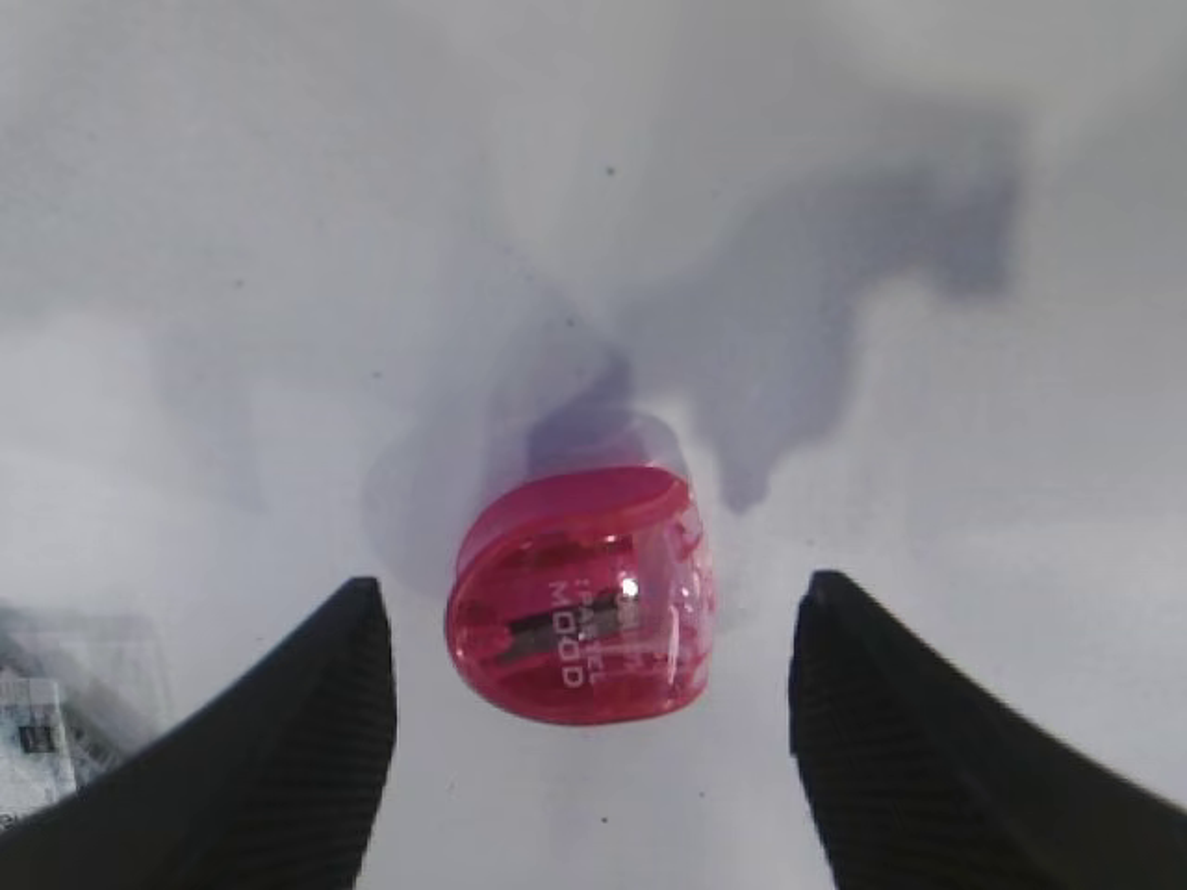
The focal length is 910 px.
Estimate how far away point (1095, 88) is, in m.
0.130
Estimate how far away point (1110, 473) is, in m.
0.149
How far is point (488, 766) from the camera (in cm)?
16.4
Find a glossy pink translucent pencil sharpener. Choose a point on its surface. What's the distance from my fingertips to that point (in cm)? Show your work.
Where the fingertips would meet: at (588, 600), depth ≈ 12.1 cm
Glossy pink translucent pencil sharpener: at (579, 601), depth ≈ 13.4 cm
Forward = object depth − fingertip depth = 13.4 − 12.1 = 1.3 cm
Right of the fingertips ≈ -0.1 cm
Down from the fingertips ≈ 0.3 cm
Straight-line distance = √(forward² + right² + down²) = √(1.3² + (-0.1)² + 0.3²) = 1.3 cm
